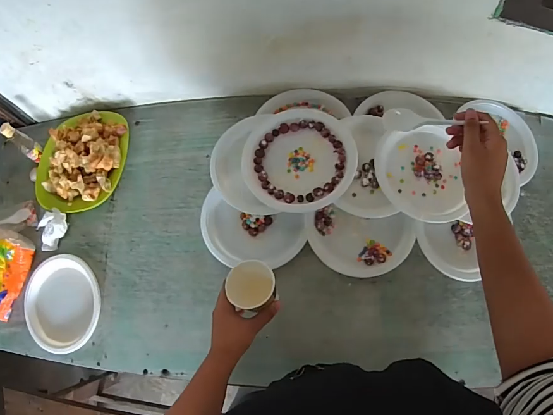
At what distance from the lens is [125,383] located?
138.4 centimetres

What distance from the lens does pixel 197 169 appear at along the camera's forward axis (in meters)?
0.795

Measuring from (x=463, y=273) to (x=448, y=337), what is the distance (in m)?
0.123

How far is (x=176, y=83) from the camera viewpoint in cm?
80.7

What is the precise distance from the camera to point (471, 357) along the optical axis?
0.622m

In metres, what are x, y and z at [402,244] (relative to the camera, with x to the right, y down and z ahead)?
(0.234, 0.065, 0.693)

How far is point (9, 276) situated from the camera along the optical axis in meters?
0.717

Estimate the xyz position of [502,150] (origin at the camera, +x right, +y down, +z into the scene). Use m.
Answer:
(0.277, -0.079, 0.419)

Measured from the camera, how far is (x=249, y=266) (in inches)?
21.97

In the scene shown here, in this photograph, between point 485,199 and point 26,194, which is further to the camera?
point 26,194

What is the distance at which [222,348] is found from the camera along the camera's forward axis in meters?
0.533

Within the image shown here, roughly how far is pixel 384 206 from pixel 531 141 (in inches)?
16.16

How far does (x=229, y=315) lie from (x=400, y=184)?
384 mm

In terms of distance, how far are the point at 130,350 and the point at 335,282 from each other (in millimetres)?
419

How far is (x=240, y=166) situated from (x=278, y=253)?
180mm

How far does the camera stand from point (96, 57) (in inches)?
27.05

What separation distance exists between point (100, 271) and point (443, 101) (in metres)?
0.830

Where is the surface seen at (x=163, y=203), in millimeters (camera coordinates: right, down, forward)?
(-232, -12, 782)

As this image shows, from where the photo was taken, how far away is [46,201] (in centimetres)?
78.3
